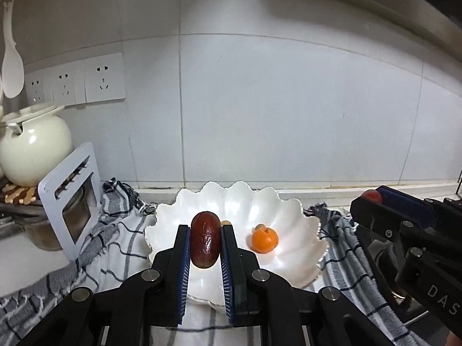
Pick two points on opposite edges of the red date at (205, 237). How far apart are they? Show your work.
Actual size ≈ 3.1 cm
Opposite edges: (205, 211), (205, 268)
Size in the image = 268 - 211 = 57 px
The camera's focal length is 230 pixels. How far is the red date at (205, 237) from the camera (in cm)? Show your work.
Depth = focal length * actual size / size in the image = 230 * 3.1 / 57 = 12.5 cm
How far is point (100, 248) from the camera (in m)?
0.37
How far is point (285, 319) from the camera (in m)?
0.05
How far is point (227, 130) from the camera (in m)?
0.44
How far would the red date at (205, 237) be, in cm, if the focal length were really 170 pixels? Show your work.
Depth = focal length * actual size / size in the image = 170 * 3.1 / 57 = 9.2 cm
